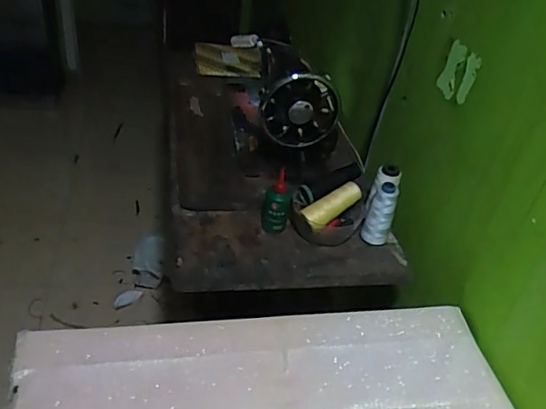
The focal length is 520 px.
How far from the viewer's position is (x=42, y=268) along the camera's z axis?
170.3cm

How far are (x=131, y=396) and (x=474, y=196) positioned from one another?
0.548m

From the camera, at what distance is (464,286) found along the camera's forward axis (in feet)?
2.502

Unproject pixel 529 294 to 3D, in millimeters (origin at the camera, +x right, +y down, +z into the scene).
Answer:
(314, 110, 632)

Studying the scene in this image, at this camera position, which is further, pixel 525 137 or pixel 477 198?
pixel 477 198

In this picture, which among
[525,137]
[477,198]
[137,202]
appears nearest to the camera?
[525,137]

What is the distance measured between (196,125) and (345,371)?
659 millimetres

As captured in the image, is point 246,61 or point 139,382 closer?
point 139,382

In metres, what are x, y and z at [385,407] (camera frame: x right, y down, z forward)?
(0.140, 0.252, 0.643)

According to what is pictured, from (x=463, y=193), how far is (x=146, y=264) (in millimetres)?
1112

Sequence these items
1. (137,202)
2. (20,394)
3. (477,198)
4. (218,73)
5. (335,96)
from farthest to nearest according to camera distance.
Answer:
(137,202) → (218,73) → (335,96) → (477,198) → (20,394)

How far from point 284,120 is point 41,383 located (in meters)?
0.539

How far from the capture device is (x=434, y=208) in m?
0.879

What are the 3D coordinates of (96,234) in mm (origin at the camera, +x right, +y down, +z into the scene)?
(-635, 109, 1868)

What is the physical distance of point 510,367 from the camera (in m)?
0.677

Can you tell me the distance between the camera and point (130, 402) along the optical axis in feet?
2.019

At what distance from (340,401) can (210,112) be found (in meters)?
0.710

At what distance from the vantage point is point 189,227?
86.9cm

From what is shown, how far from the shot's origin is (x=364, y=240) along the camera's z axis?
0.884 meters

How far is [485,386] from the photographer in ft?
2.265

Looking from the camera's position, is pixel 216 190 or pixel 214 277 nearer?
pixel 214 277

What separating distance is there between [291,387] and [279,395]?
0.020m

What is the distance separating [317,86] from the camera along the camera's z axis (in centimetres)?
88.1
